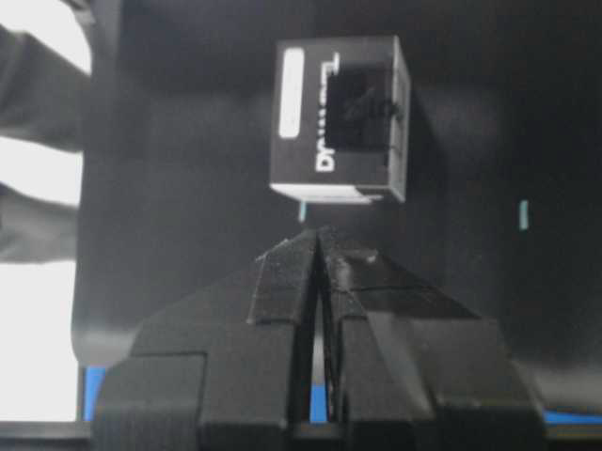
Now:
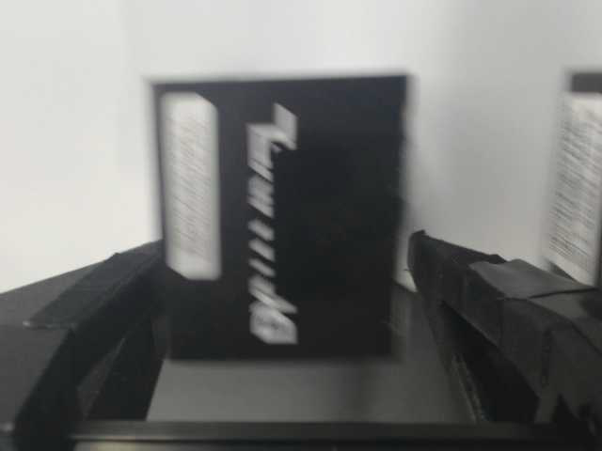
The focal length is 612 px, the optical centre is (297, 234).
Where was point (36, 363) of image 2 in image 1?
on the gripper
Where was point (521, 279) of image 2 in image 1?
on the gripper
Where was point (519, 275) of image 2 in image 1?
on the gripper
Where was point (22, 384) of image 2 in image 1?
on the gripper
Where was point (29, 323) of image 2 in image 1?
on the gripper
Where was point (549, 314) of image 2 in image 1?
on the gripper
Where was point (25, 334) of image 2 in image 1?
on the gripper
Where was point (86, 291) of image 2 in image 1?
on the gripper
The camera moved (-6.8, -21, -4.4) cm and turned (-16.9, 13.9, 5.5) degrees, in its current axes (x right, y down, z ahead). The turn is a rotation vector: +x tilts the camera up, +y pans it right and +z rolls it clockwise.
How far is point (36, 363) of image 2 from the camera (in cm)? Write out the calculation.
Same point in image 1: it moves with the camera, so can't triangulate
Estimated depth ≈ 8.0 cm
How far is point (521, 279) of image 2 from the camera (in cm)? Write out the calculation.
Same point in image 1: it moves with the camera, so can't triangulate
Estimated depth ≈ 11.1 cm
